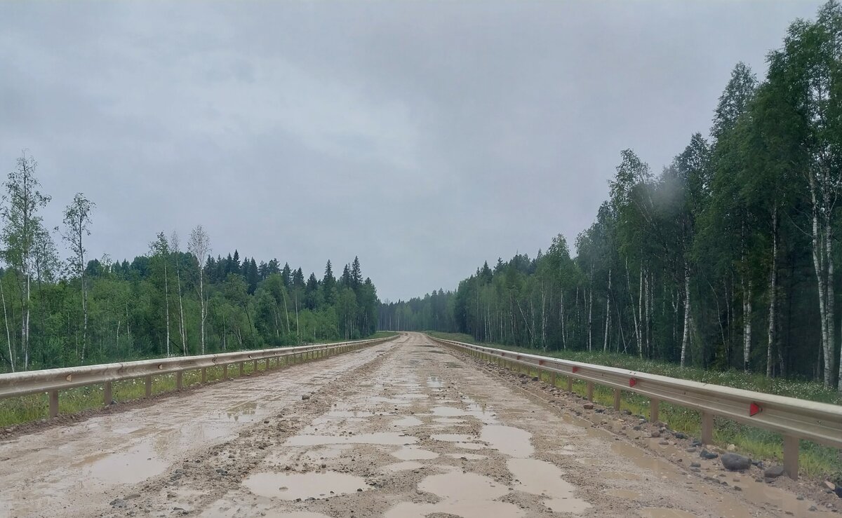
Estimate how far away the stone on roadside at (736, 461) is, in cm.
615.6
